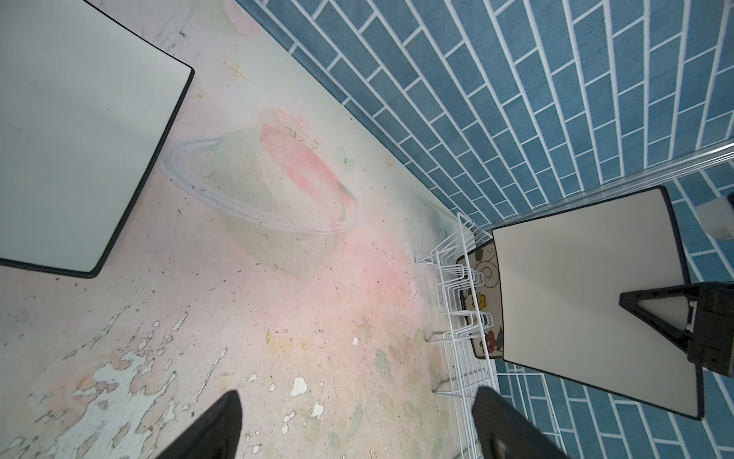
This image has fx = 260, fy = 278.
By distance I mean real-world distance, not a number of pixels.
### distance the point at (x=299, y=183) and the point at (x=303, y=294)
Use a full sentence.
From the point at (x=299, y=183) to the point at (x=303, y=294) it is 14.6cm.

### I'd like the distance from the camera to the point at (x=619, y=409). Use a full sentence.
The z-distance from the camera to the point at (x=619, y=409) is 55.2cm.

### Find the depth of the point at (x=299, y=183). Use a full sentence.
From the look of it, the point at (x=299, y=183) is 36.1cm from the camera.

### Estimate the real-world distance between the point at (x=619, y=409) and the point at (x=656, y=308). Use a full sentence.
As the crow flies, the point at (x=619, y=409) to the point at (x=656, y=308) is 46.4cm.

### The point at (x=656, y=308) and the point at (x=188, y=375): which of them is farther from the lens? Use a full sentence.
Seen from the camera, of the point at (x=656, y=308) and the point at (x=188, y=375) the further one is the point at (x=656, y=308).

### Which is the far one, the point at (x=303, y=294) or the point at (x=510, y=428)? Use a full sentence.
Depth comparison of the point at (x=303, y=294) and the point at (x=510, y=428): the farther is the point at (x=303, y=294).

